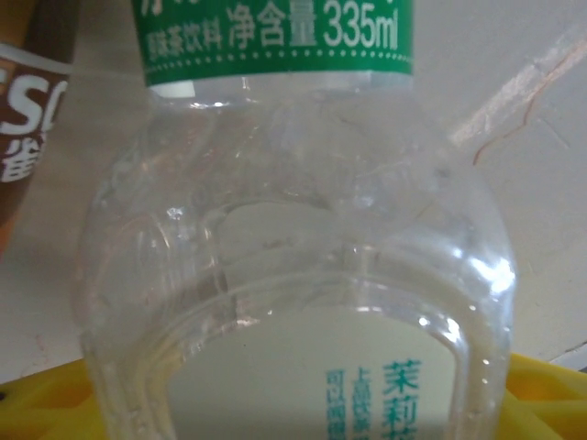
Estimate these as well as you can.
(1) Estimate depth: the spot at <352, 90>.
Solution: Close to 7.8 centimetres.
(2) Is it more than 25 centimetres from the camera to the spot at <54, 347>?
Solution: No
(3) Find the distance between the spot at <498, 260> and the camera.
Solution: 9.3 centimetres, roughly.
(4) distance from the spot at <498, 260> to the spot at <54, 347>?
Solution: About 13.2 centimetres apart.
